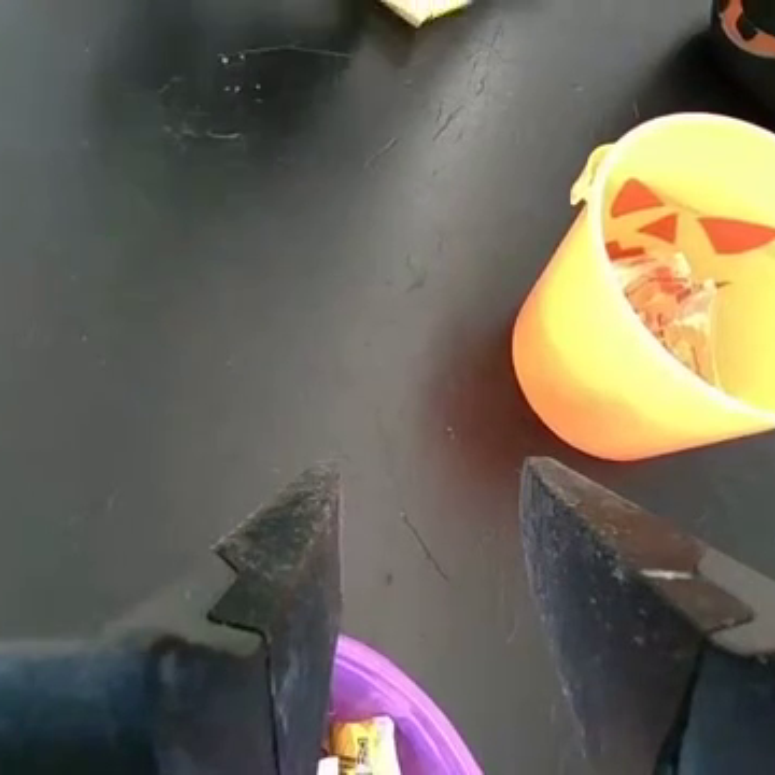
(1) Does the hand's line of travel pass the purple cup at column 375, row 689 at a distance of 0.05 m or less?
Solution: No
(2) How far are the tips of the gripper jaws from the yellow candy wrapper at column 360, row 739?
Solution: 0.138 m
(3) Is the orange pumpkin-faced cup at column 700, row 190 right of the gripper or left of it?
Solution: Right
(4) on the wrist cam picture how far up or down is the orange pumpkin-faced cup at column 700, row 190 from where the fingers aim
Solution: Up 0.025 m
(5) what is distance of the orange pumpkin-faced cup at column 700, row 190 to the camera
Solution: 0.337 m
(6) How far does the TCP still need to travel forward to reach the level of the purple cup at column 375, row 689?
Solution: 0.062 m
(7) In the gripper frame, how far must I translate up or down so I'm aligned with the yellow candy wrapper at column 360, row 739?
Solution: Down 0.121 m
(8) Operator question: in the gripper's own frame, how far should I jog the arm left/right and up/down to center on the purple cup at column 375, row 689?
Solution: Left 0.007 m, down 0.098 m
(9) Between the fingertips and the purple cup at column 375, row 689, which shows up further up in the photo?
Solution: The fingertips
